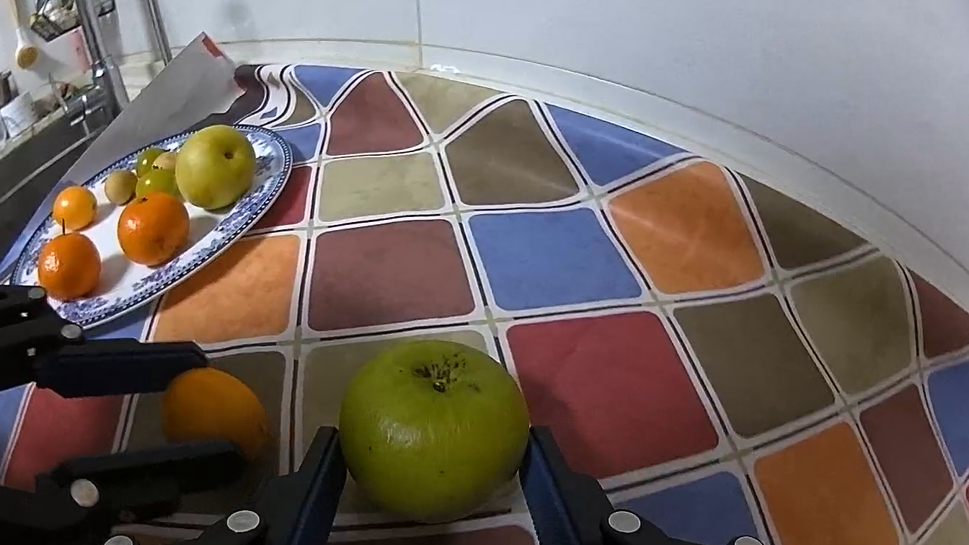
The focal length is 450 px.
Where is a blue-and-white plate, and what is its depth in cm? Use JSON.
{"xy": [127, 284], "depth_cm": 19.3}
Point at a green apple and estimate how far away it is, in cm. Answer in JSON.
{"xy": [432, 420], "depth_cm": 9.9}
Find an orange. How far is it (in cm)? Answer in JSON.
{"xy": [203, 401], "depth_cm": 11.8}
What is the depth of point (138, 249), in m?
0.19
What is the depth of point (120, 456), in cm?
8.7
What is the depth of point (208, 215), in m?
0.23
